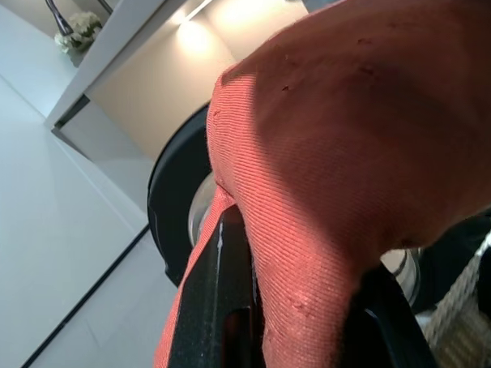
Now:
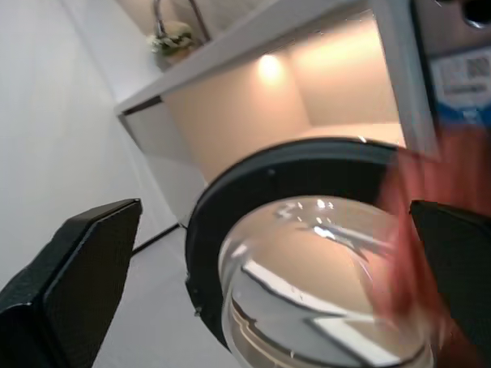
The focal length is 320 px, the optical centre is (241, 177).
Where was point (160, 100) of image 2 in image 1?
[88, 100]
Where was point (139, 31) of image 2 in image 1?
[43, 34]
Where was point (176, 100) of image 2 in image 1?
[103, 95]
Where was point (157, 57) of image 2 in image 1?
[71, 57]
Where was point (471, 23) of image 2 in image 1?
out of view
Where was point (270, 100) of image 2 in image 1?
[201, 68]
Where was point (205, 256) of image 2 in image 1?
[173, 239]
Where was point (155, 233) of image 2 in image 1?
[132, 237]
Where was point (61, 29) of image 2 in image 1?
out of view
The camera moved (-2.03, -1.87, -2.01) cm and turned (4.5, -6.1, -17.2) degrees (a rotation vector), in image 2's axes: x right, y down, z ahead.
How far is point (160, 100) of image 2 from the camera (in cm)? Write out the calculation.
Match in image 1: (88, 100)
Lens distortion: small
Corrected for the turn = (88, 100) rotated by (-4.5, 6.1, 17.2) degrees = (154, 94)
Disparity in x = 154 - 160 = -6 px, too small to triangulate
Estimated depth ≈ 103.3 cm
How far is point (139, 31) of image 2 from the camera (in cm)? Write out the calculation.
Match in image 1: (43, 34)
Lens distortion: small
Corrected for the turn = (43, 34) rotated by (-4.5, 6.1, 17.2) degrees = (135, 27)
Disparity in x = 135 - 139 = -4 px, too small to triangulate
Estimated depth ≈ 159.9 cm
